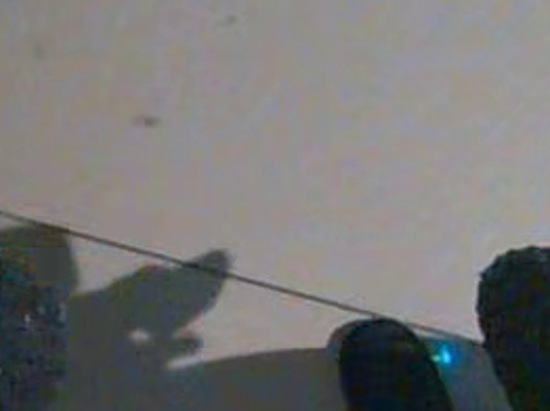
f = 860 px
Prompt: What depth would a depth sensor at the camera report for the spot at pixel 540,384, in mm? Roughly is fine.
Response: 92 mm

Prompt: What's the camera's distance to the spot at pixel 347,372, in mm? Roughly is fine.
Response: 616 mm

Prompt: I need the actual distance from the spot at pixel 521,407 to the spot at pixel 246,303, not the on-screen one. (in mm) Roughly is fine.
Response: 545 mm

Prompt: Determine whether the spot at pixel 246,303 is located at a distance greater than 1500 mm from the camera. Yes or no?
Response: no

